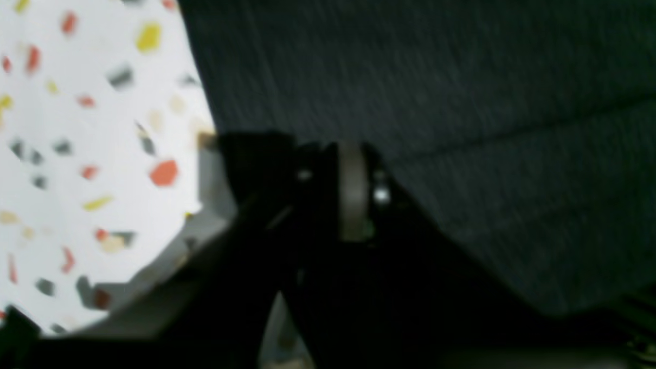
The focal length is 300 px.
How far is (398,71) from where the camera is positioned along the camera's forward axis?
0.128m

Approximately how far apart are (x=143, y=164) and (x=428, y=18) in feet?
0.460

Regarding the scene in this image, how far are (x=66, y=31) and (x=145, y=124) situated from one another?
0.056 meters

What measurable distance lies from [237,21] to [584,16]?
0.505 ft

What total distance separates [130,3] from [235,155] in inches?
3.26

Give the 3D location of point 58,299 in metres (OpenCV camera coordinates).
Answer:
(-0.122, 0.052, 0.135)

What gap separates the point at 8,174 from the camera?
0.137m

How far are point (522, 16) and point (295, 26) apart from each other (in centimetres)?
10.1

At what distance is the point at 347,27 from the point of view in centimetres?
12.8

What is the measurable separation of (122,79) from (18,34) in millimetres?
52

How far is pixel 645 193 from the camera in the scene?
0.414ft

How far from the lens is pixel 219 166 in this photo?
0.128 metres

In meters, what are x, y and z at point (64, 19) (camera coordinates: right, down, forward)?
(-0.119, -0.074, 0.134)

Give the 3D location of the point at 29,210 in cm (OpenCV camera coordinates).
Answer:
(-13.6, 1.2, 13.7)

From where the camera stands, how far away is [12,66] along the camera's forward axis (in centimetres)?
13.4

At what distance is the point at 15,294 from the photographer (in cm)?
13.8

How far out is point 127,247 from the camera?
0.432 feet

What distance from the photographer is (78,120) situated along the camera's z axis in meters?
0.134
